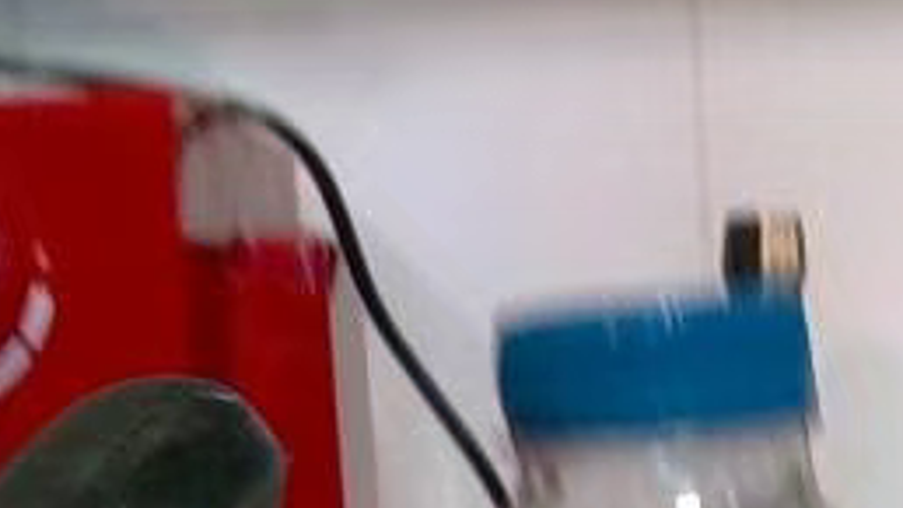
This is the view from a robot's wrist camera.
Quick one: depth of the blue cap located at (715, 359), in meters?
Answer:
0.13 meters.
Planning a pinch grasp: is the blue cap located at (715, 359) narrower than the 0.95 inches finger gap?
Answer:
Yes.
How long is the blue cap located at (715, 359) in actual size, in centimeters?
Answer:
3 centimeters.
